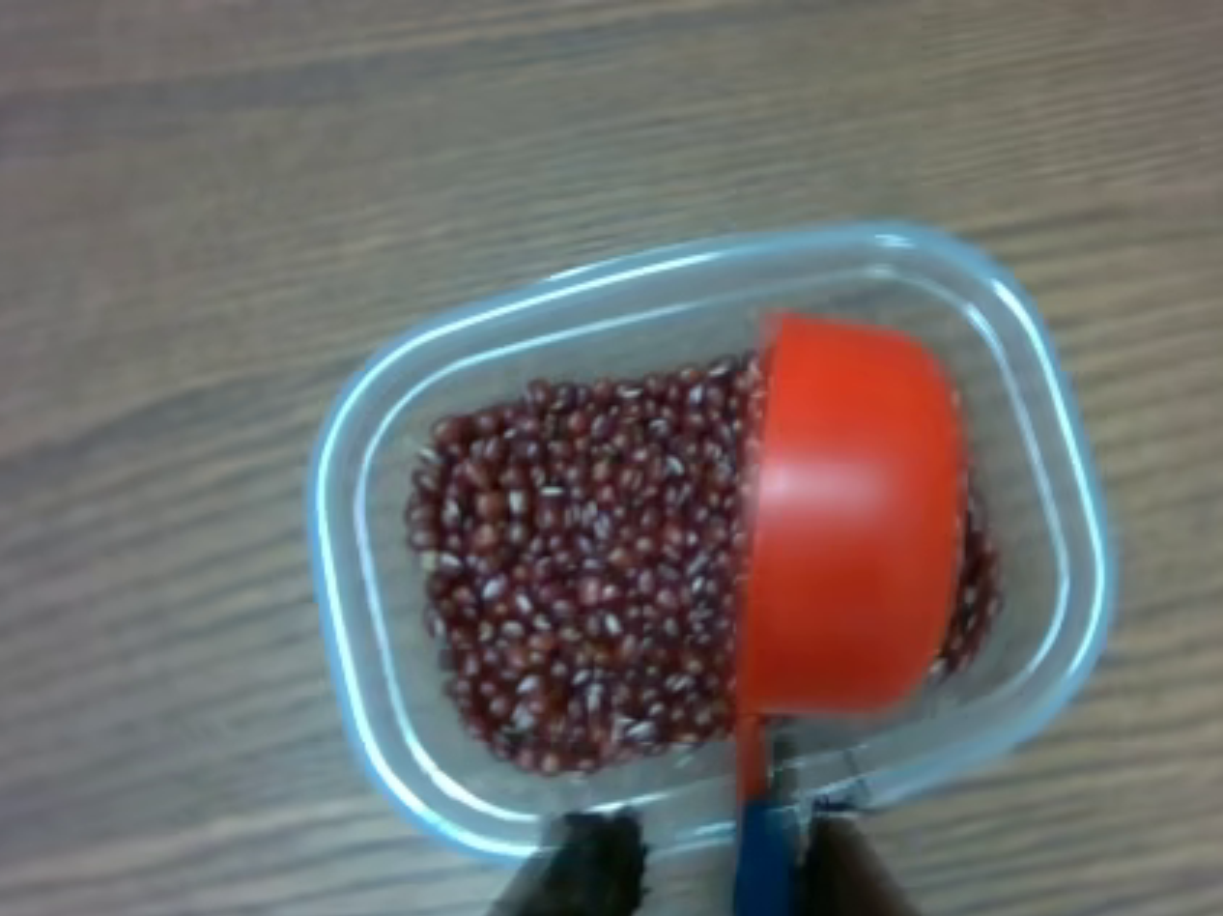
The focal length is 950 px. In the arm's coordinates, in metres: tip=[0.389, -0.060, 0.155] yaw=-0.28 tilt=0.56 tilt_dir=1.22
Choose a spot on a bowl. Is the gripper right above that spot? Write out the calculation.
Bowl: at (673, 305)
Going straight down, the gripper lands at: (705, 737)
Error right in the image: about -0.008 m
Error up in the image: about 0.093 m
Image right, in the arm's axes = (cos(yaw), sin(yaw)) = (cos(-0.28), sin(-0.28)) = (0.961, -0.276)
Image up, in the arm's axes = (-sin(yaw), cos(yaw)) = (0.276, 0.961)
Move = error right * image right + error up * image up = -0.008 * (0.961, -0.276) + 0.093 * (0.276, 0.961) = (0.018, 0.092) m
New position = tip + move = (0.389, -0.060) + (0.018, 0.092) = (0.407, 0.032) m
Distance to move = sqrt(0.018^2 + 0.092^2) = 0.094 m
Lined up (within 0.02 m)? 0.094 >= 0.02, so no
